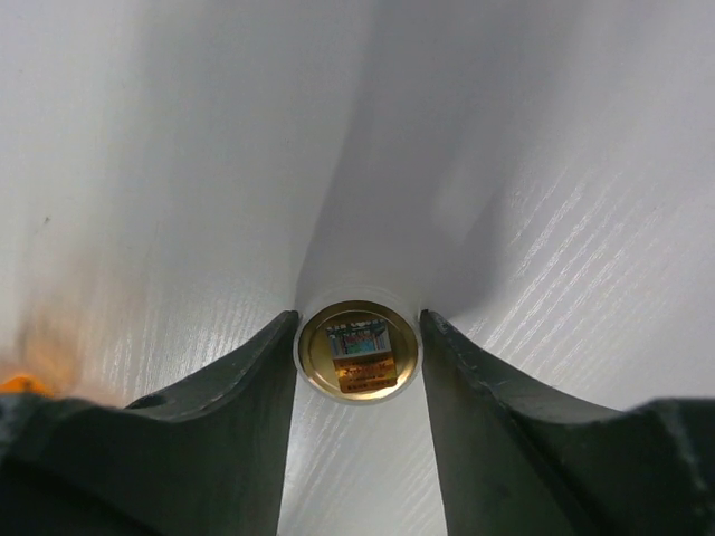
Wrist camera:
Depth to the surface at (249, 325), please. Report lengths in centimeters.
About 16.0 centimeters.
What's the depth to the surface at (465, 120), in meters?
Roughly 0.121 meters from the viewpoint.
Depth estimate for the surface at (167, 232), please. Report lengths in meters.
Its depth is about 0.144 meters.
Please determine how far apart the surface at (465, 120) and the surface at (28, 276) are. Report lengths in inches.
About 6.3 inches.
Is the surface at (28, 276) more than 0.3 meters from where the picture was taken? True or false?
False
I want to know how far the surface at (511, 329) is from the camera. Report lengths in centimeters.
The camera is 15.4 centimeters from the surface at (511, 329).
